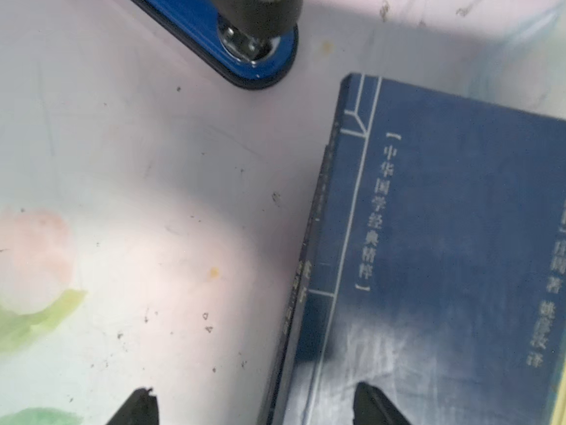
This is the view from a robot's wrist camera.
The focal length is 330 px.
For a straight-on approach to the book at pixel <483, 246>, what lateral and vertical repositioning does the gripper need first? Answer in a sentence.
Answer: Relative to where the gripper currently aims, the book at pixel <483, 246> lies 7.5 centimetres to the right and 2.7 centimetres up.
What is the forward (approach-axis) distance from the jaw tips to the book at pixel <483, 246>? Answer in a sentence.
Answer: The axial distance from the jaws to the book at pixel <483, 246> is 2.9 centimetres.
